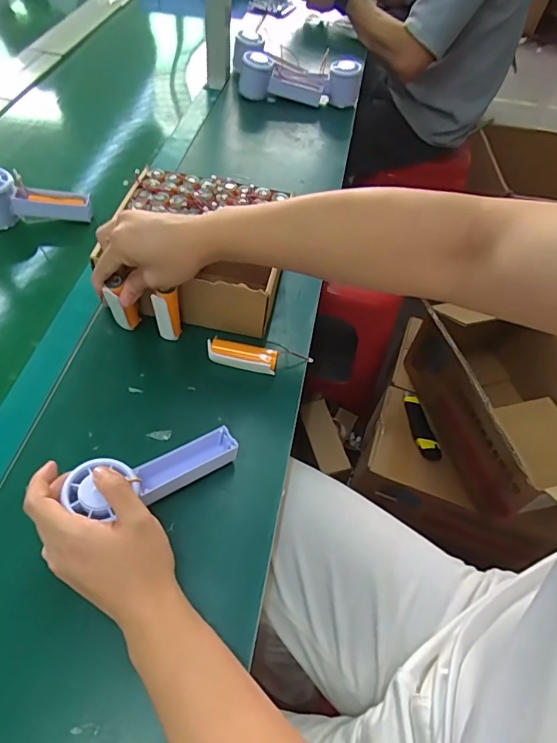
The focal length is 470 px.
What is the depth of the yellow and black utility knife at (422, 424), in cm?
92.7
